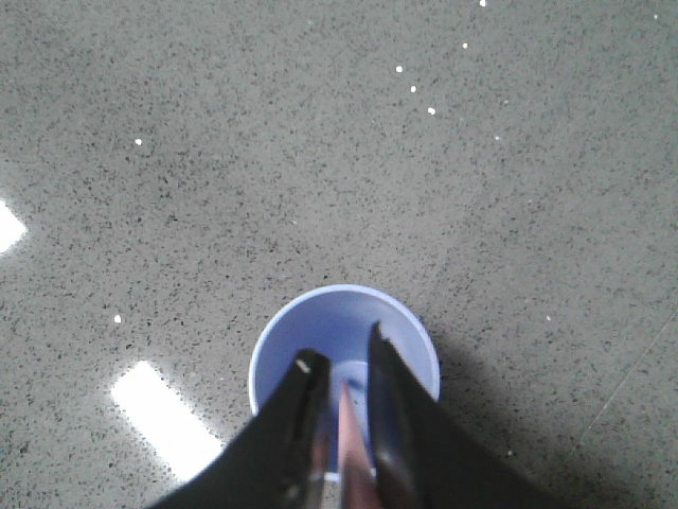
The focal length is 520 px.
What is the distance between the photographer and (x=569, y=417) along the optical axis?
0.304 meters

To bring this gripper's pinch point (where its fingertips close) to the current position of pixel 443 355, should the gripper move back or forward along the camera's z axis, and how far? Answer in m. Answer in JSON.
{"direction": "forward", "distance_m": 0.206}

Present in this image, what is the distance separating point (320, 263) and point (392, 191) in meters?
0.074

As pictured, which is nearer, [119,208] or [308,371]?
[308,371]

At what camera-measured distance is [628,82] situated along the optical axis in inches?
15.57

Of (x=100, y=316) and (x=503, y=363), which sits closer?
(x=503, y=363)

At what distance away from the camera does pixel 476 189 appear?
367mm

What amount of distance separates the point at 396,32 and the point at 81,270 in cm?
30.2

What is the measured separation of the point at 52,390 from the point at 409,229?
9.85 inches

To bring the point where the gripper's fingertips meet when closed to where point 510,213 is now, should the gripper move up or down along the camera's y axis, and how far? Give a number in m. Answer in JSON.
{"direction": "up", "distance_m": 0.051}

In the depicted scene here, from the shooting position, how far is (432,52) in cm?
41.8

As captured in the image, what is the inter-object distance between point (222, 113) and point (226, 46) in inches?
2.68

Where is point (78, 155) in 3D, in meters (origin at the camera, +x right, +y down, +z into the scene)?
(-0.194, -0.066, 0.398)

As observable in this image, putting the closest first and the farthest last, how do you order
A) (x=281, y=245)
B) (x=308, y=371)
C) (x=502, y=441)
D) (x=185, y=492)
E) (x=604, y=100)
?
1. (x=185, y=492)
2. (x=308, y=371)
3. (x=502, y=441)
4. (x=281, y=245)
5. (x=604, y=100)

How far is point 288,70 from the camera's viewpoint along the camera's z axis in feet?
1.376

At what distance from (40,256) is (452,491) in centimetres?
37.4

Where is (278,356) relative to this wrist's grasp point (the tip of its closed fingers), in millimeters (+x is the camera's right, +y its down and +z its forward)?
(-29, 20, 118)

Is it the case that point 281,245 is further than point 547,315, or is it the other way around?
point 281,245

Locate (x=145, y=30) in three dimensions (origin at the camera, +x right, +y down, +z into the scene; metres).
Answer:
(-0.161, -0.179, 0.445)

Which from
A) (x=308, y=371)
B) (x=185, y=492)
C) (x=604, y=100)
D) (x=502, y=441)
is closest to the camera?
(x=185, y=492)

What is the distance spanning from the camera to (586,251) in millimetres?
344

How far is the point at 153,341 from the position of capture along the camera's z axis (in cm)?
33.7

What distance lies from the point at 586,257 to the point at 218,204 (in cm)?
25.2

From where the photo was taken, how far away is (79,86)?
0.424 meters

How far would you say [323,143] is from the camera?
1.279ft

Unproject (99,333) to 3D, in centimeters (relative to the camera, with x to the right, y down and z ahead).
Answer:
(-15.4, 5.9, 34.1)

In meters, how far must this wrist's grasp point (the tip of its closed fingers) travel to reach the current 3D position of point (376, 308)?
0.123
